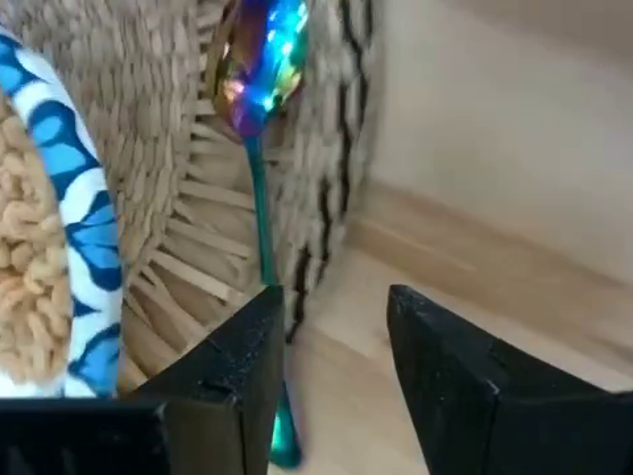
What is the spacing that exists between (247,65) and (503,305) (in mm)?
110

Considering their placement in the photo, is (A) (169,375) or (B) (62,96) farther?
(B) (62,96)

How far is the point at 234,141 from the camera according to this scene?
14.0 cm

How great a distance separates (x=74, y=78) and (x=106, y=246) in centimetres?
6.2

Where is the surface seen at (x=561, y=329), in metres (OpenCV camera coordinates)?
(0.076, 0.028, 0.134)

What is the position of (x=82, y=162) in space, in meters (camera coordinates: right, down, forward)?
(-0.063, -0.020, 0.113)

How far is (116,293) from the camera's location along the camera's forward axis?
0.12 meters

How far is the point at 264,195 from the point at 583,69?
0.10 m

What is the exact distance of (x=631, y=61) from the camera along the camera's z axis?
0.394 ft

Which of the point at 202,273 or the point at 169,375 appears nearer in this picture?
the point at 169,375

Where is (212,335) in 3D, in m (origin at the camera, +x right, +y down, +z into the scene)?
(-0.018, 0.017, 0.075)

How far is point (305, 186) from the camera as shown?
14.5 cm

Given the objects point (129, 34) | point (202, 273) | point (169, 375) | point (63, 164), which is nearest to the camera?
point (169, 375)

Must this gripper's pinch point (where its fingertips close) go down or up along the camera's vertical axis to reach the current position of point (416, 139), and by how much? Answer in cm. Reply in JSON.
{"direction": "up", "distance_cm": 4.9}

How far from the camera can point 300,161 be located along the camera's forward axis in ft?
0.47

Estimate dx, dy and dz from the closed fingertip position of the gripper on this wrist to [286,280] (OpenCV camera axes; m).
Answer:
(-0.018, -0.003, 0.041)

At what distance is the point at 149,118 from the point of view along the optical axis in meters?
0.13

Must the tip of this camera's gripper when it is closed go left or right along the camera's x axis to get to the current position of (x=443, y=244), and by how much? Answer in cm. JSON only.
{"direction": "right", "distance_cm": 3.4}

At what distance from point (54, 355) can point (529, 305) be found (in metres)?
0.17

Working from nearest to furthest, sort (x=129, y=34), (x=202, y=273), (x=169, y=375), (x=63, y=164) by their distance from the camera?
(x=169, y=375)
(x=63, y=164)
(x=129, y=34)
(x=202, y=273)

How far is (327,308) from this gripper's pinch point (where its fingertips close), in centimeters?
4.1

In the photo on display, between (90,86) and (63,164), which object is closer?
(63,164)

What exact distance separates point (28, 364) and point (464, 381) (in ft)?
0.56

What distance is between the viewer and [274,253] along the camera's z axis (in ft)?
0.49

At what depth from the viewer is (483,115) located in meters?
0.13

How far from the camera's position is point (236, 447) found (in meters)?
0.06

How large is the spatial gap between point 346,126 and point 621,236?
88 millimetres
